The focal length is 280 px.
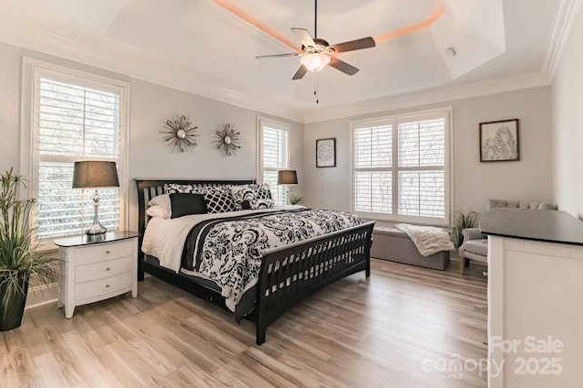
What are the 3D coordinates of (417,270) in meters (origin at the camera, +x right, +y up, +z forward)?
(1.89, -1.15, 4.23)

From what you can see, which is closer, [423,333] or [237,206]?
[423,333]

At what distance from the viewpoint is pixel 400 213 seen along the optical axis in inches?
205

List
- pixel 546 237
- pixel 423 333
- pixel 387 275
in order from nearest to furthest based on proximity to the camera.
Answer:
pixel 546 237, pixel 423 333, pixel 387 275

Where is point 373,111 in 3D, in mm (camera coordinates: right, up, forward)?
(1600, 1617, 5504)

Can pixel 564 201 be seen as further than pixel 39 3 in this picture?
Yes

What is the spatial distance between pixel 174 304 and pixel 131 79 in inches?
114

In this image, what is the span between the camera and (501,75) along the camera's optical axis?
409 centimetres

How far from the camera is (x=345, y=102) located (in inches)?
218

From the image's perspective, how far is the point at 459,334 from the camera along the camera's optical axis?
2.47 meters

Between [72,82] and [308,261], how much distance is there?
3.28 m

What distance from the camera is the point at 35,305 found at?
2941 mm

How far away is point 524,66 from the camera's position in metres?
3.77

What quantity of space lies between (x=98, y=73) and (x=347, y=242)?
3.65m

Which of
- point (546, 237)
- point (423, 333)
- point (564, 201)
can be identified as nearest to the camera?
point (546, 237)

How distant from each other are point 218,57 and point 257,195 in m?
1.99

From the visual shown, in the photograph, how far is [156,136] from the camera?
394cm

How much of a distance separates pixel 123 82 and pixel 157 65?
52 centimetres

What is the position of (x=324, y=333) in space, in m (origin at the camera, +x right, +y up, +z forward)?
(0.29, -1.23, 2.47)

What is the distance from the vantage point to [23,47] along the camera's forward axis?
113 inches

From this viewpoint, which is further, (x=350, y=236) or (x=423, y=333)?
(x=350, y=236)

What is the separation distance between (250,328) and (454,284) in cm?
272

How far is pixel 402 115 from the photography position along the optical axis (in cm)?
515
